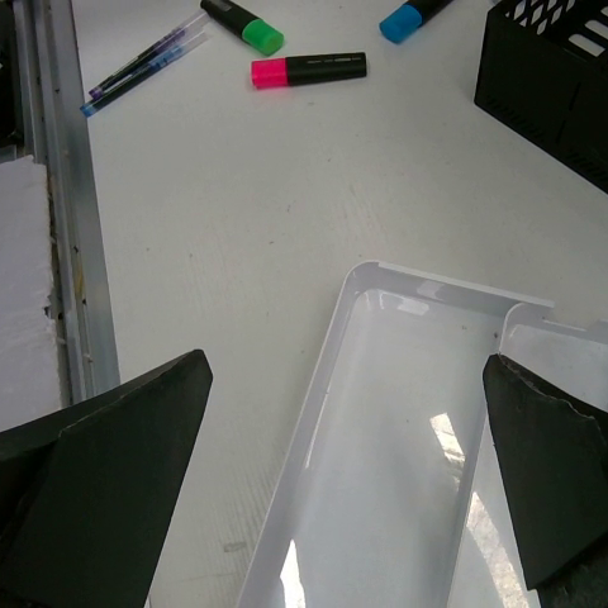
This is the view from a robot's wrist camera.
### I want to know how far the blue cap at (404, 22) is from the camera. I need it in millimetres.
Around 454 mm.

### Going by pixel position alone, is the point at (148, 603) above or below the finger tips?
In the image, the point at (148, 603) is below the finger tips.

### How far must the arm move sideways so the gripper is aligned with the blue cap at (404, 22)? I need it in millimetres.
My estimate is 39 mm right.

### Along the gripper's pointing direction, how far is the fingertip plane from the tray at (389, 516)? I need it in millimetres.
14 mm from the fingertips.

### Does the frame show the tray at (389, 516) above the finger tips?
No.

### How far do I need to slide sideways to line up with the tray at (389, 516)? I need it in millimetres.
21 mm right or so.

